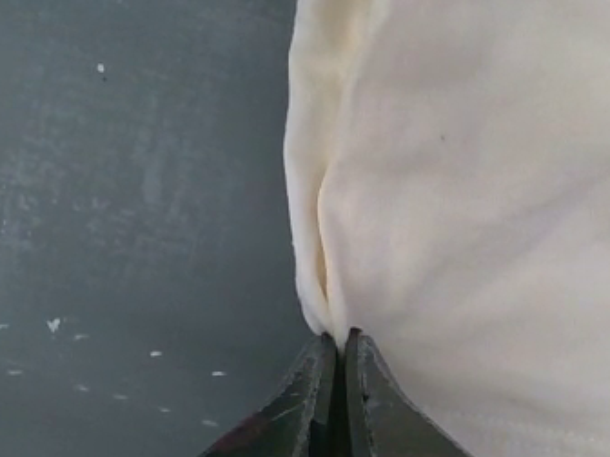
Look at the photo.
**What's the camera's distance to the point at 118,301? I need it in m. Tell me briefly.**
From where the picture was taken, the point at 118,301 is about 0.155 metres away.

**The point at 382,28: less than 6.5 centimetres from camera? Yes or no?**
No

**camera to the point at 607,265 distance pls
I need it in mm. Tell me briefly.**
The point at 607,265 appears at a camera distance of 144 millimetres.

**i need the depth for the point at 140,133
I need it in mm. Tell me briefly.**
The depth of the point at 140,133 is 147 millimetres.

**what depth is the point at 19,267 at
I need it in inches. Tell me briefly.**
In camera coordinates, the point at 19,267 has a depth of 6.1 inches.

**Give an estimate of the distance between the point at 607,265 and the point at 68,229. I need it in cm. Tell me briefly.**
The straight-line distance between the point at 607,265 and the point at 68,229 is 11.3 centimetres.

